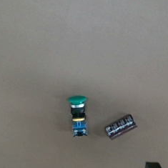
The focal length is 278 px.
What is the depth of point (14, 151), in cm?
60.2
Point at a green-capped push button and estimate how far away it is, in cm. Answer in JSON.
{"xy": [78, 116], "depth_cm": 55.7}
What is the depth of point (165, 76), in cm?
57.9
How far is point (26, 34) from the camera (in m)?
0.576
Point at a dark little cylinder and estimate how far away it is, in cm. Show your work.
Position in the image: (121, 126)
Edge pixels: (106, 133), (133, 120)
Size in the image = sqrt((133 - 106)^2 + (133 - 120)^2) = 30 px
Real size ≈ 6.2 cm
Distance = focal length * real size / size in the image = 278 * 6.2 / 30 = 57.5 cm
